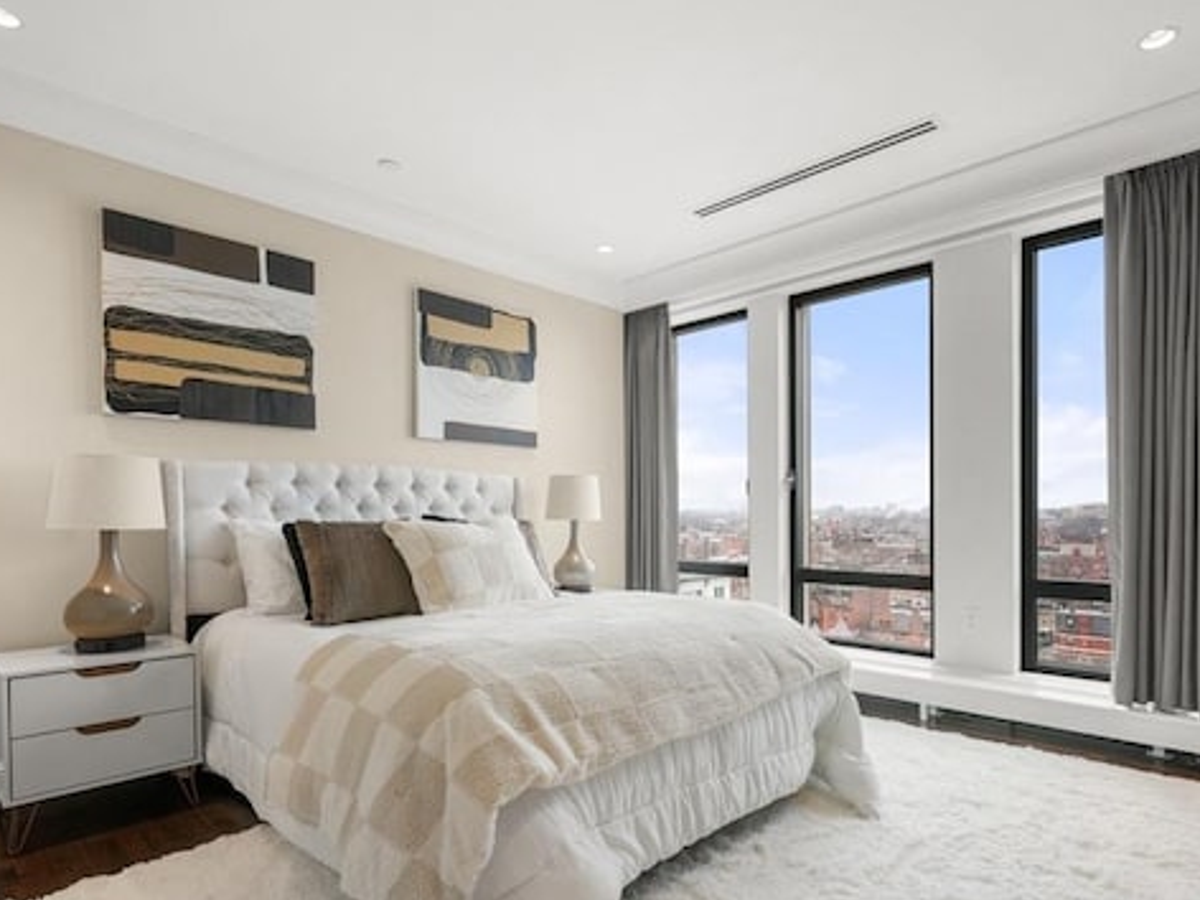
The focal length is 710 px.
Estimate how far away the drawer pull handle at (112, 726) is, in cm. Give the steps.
Opposite edges: (73, 730), (141, 719)
Real size ≈ 23.6 cm
Size in pixels = √((141 - 73)² + (730 - 719)²) = 69 px
Distance from the camera = focal length × real size / size in pixels = 710 × 23.6 / 69 = 242.8 cm
